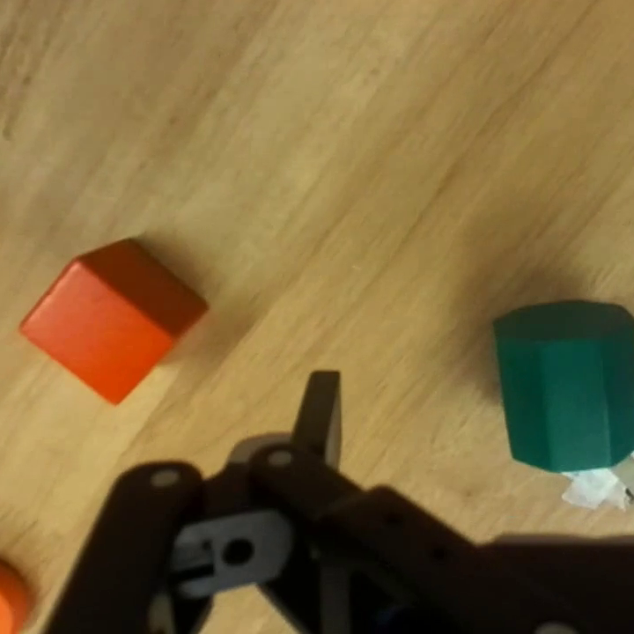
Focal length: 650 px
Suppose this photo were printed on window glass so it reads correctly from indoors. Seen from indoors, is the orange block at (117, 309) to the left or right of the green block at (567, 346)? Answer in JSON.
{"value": "left"}

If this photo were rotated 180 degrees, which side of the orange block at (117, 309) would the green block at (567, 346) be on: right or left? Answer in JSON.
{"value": "left"}

